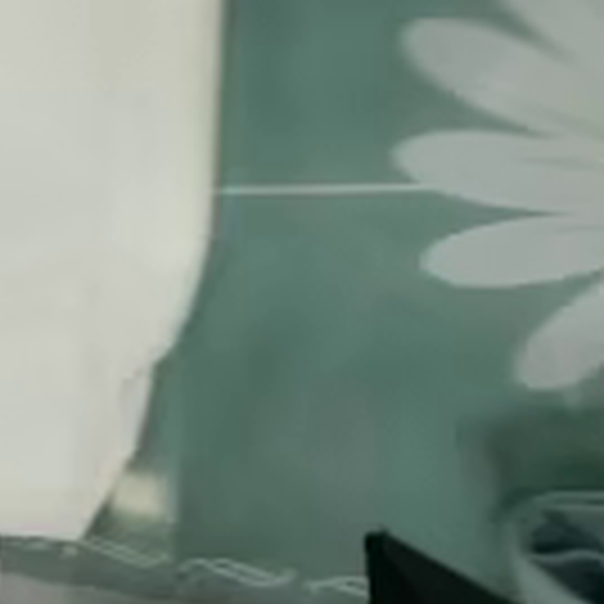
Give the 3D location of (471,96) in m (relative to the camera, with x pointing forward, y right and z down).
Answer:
(0.191, 0.030, -0.036)

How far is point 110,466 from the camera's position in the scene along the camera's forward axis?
0.287 metres

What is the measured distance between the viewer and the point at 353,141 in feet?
0.662

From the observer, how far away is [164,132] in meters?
0.207

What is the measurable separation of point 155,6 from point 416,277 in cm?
7.6

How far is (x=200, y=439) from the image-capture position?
269mm

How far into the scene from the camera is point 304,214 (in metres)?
0.215

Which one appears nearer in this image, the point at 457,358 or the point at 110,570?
the point at 457,358

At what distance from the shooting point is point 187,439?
271mm

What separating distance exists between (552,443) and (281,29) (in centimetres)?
11.4

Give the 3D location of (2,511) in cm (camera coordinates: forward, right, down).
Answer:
(31.4, -9.4, 6.6)

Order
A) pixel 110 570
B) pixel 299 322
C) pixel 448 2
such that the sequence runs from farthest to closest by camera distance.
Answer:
pixel 110 570 > pixel 299 322 > pixel 448 2

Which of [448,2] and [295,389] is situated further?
[295,389]

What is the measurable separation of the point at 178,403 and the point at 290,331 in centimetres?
4.3

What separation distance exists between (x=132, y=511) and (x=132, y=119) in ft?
0.446

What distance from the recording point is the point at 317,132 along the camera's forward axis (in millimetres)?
202

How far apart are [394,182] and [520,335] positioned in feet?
0.147

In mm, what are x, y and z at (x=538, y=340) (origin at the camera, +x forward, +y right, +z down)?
(223, 49, 8)

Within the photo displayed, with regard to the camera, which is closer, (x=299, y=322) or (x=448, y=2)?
(x=448, y=2)

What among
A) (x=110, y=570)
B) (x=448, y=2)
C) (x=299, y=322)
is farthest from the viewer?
(x=110, y=570)

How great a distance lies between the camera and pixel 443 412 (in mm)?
244

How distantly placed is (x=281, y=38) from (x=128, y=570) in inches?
7.62

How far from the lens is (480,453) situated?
0.821 ft
